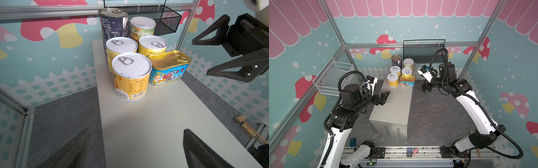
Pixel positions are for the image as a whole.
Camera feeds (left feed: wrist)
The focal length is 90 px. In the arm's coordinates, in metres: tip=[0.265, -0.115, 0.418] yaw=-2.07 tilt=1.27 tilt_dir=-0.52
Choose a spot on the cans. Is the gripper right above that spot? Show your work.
Cans: pixel (131, 75)
Where the gripper would land: (132, 151)
Offset right in the picture ≈ -0.006 m
Offset up in the picture ≈ 0.087 m
Picture right, in the arm's axes = (cos(yaw), sin(yaw)) = (cos(-2.07), sin(-2.07)) = (-0.479, -0.878)
Picture up, in the arm's axes = (-sin(yaw), cos(yaw)) = (0.878, -0.479)
Move = offset right * picture right + offset up * picture up = -0.006 * (-0.479, -0.878) + 0.087 * (0.878, -0.479) = (0.079, -0.036) m
New position = tip + move = (0.265, -0.115) + (0.079, -0.036) = (0.344, -0.151) m
Length of the move = sqrt(0.079^2 + (-0.036)^2) = 0.087 m
Lined up (within 0.02 m)? 0.087 >= 0.02, so no
